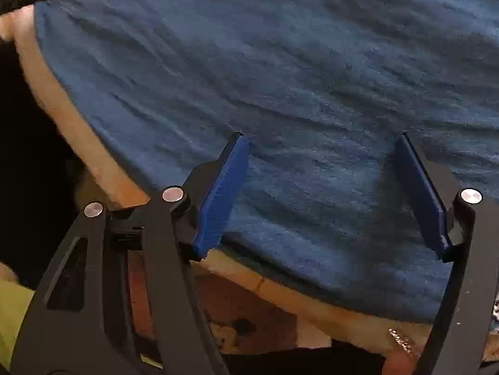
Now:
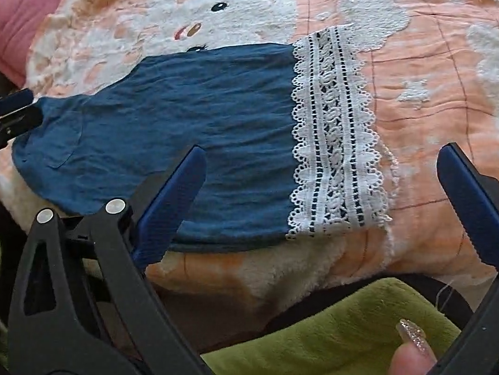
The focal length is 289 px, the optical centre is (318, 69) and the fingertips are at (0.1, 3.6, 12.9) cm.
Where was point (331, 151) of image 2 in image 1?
out of view
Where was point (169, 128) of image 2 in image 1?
[311, 23]
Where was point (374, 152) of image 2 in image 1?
out of view
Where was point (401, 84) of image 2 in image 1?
out of view
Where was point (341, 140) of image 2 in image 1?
out of view
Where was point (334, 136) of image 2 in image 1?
out of view
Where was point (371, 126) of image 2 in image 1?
out of view
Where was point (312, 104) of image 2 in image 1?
out of view
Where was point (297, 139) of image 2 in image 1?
out of view
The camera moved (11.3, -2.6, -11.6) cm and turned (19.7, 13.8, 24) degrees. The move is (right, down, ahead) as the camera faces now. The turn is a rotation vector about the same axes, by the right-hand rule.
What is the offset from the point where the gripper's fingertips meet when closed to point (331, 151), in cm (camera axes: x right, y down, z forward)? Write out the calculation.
In image 1: out of view, so can't triangulate
Depth ≈ 21.2 cm
Right of the camera ≈ 1.0 cm
Down from the camera ≈ 6.2 cm
Offset = (right, down, depth) - fingertips = (1.0, 6.2, 21.2) - (0.1, 3.6, 12.9) = (0.9, 2.6, 8.3) cm
Would the fingertips close on that exact spot? no
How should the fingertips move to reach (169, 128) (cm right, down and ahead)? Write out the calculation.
In image 1: (311, 23)
Lens distortion: too large to triangulate
Depth ≈ 25.9 cm
Right of the camera ≈ -15.0 cm
Down from the camera ≈ 5.9 cm
Offset = (right, down, depth) - fingertips = (-15.0, 5.9, 25.9) - (0.1, 3.6, 12.9) = (-15.1, 2.3, 13.0) cm
Would the fingertips close on that exact spot? no
